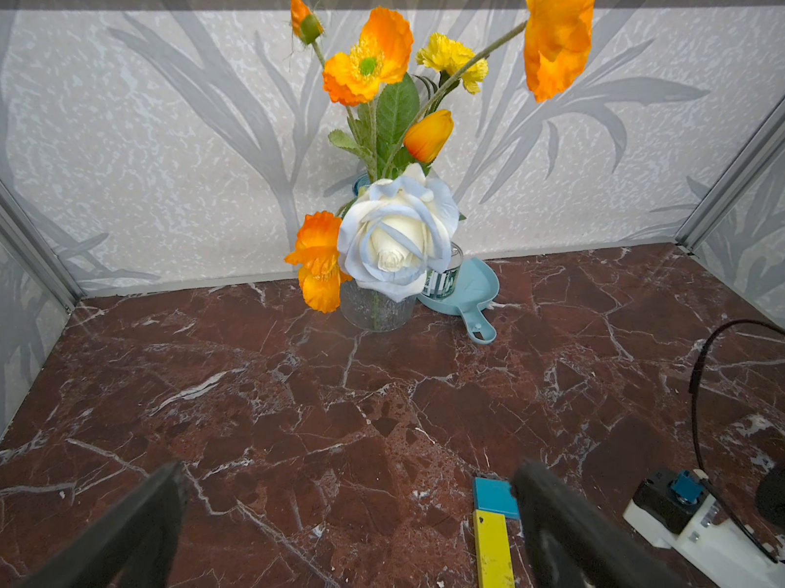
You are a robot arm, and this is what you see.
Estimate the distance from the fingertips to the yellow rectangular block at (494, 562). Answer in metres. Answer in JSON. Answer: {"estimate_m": 0.313}
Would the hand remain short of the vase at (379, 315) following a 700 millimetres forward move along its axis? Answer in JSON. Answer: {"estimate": false}
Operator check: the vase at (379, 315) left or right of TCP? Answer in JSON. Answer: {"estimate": "right"}
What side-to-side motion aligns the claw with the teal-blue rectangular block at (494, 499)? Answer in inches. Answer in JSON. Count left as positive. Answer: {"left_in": -5.9}
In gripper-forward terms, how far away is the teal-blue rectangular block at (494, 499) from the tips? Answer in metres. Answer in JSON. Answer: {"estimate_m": 0.152}
